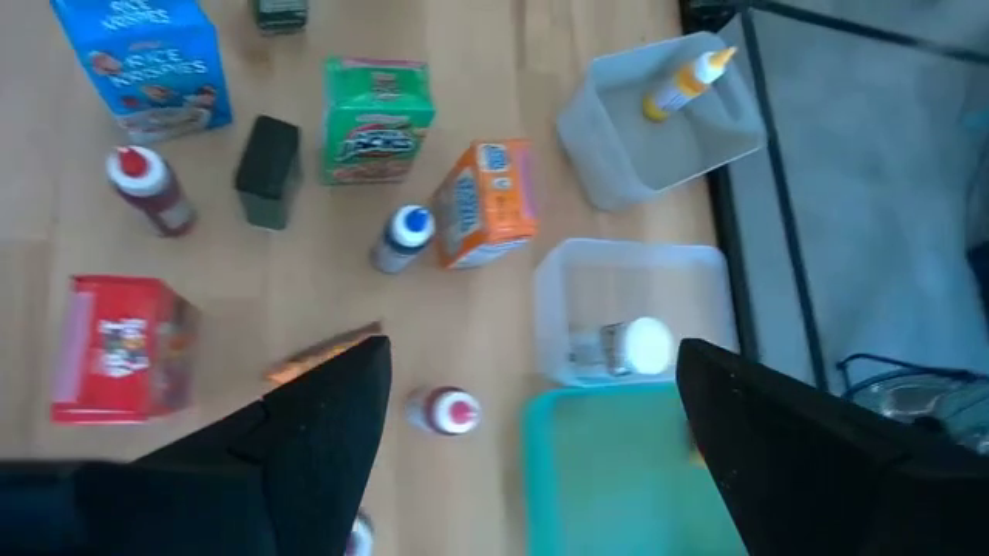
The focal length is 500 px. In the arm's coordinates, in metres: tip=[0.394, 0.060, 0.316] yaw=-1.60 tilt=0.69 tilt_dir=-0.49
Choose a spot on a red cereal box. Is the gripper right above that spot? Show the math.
Red cereal box: at (132, 322)
Going straight down, the gripper lands at: (367, 389)
Offset right in the picture ~ -0.135 m
Offset up in the picture ~ 0.029 m
Picture right, in the arm's axes = (cos(yaw), sin(yaw)) = (cos(-1.60), sin(-1.60)) = (-0.029, -1.000)
Picture up, in the arm's axes = (-sin(yaw), cos(yaw)) = (1.000, -0.029)
Move = offset right * picture right + offset up * picture up = -0.135 * (-0.029, -1.000) + 0.029 * (1.000, -0.029) = (0.033, 0.134) m
Target = tip + move = (0.394, 0.060) + (0.033, 0.134) = (0.427, 0.194) m
Distance to move = sqrt(0.033**2 + 0.134**2) = 0.138 m
Lined up (within 0.02 m)? 0.138 >= 0.02, so no
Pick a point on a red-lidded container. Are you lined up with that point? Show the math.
Red-lidded container: at (139, 170)
Going straight down, the gripper lands at: (367, 389)
Offset right in the picture ~ -0.152 m
Offset up in the picture ~ 0.122 m
Picture right, in the arm's axes = (cos(yaw), sin(yaw)) = (cos(-1.60), sin(-1.60)) = (-0.029, -1.000)
Picture up, in the arm's axes = (-sin(yaw), cos(yaw)) = (1.000, -0.029)
Move = offset right * picture right + offset up * picture up = -0.152 * (-0.029, -1.000) + 0.122 * (1.000, -0.029) = (0.126, 0.148) m
Target = tip + move = (0.394, 0.060) + (0.126, 0.148) = (0.520, 0.208) m
Distance to move = sqrt(0.126**2 + 0.148**2) = 0.194 m
Lined up (within 0.02 m)? 0.194 >= 0.02, so no
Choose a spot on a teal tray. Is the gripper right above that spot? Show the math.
Teal tray: at (623, 499)
Going straight down, the gripper lands at: (367, 389)
Offset right in the picture ~ 0.244 m
Offset up in the picture ~ -0.099 m
Picture right, in the arm's axes = (cos(yaw), sin(yaw)) = (cos(-1.60), sin(-1.60)) = (-0.029, -1.000)
Picture up, in the arm's axes = (-sin(yaw), cos(yaw)) = (1.000, -0.029)
Move = offset right * picture right + offset up * picture up = 0.244 * (-0.029, -1.000) + (-0.099) * (1.000, -0.029) = (-0.106, -0.241) m
Target = tip + move = (0.394, 0.060) + (-0.106, -0.241) = (0.288, -0.181) m
Distance to move = sqrt((-0.106)**2 + (-0.241)**2) = 0.263 m
Lined up (within 0.02 m)? 0.263 >= 0.02, so no
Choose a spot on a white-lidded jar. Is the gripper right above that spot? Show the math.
White-lidded jar: at (620, 349)
Going straight down, the gripper lands at: (367, 389)
Offset right in the picture ~ 0.179 m
Offset up in the picture ~ 0.030 m
Picture right, in the arm's axes = (cos(yaw), sin(yaw)) = (cos(-1.60), sin(-1.60)) = (-0.029, -1.000)
Picture up, in the arm's axes = (-sin(yaw), cos(yaw)) = (1.000, -0.029)
Move = offset right * picture right + offset up * picture up = 0.179 * (-0.029, -1.000) + 0.030 * (1.000, -0.029) = (0.025, -0.180) m
Target = tip + move = (0.394, 0.060) + (0.025, -0.180) = (0.419, -0.120) m
Distance to move = sqrt(0.025**2 + (-0.180)**2) = 0.182 m
Lined up (within 0.02 m)? 0.182 >= 0.02, so no
